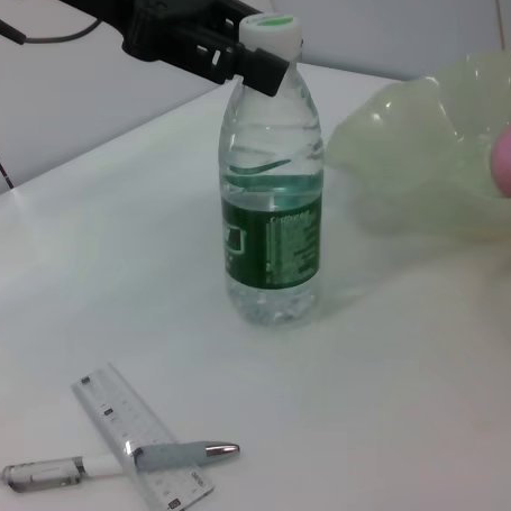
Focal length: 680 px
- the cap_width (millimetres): 32
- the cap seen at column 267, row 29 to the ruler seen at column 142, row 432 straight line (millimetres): 227
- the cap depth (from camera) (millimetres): 336
